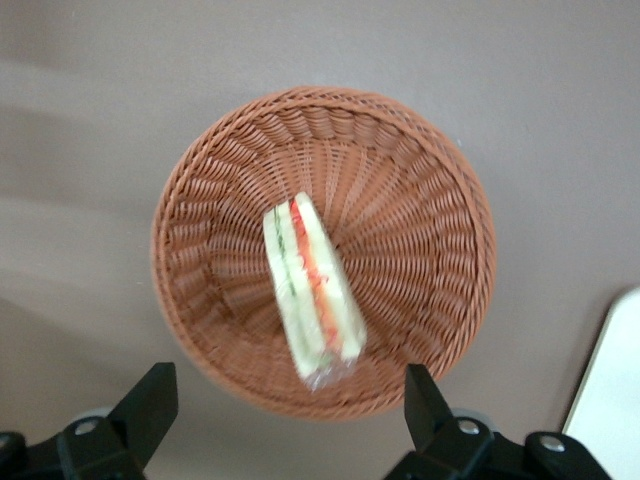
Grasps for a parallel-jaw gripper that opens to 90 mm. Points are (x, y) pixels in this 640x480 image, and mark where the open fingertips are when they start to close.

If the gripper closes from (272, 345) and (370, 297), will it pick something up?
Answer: Yes

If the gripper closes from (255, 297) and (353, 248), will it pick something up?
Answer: Yes

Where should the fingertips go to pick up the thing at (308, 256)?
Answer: [[271, 331], [363, 292]]

